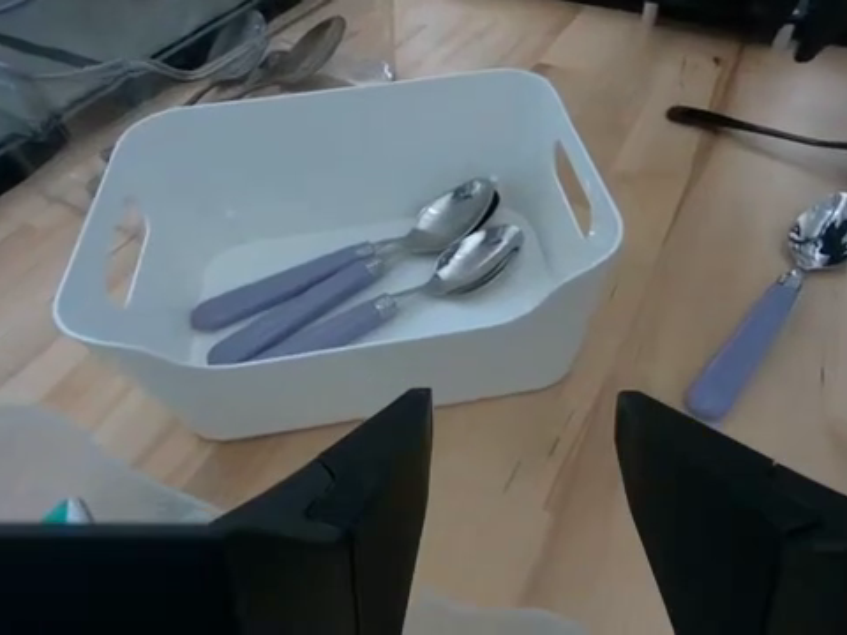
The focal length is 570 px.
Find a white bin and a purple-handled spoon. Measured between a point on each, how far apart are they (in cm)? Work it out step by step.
White bin: pixel (353, 381), depth ≈ 21.7 cm
Purple-handled spoon: pixel (773, 309), depth ≈ 27.4 cm
Offset across the image ≈ 19.1 cm
Depth offset = 27.4 − 21.7 = 5.7 cm
Straight-line distance = √(offset across the image² + depth offset²) = √(19.1² + 5.7²) = 19.9 cm
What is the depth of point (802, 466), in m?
0.23
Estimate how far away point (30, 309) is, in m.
0.29
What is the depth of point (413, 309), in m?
0.28
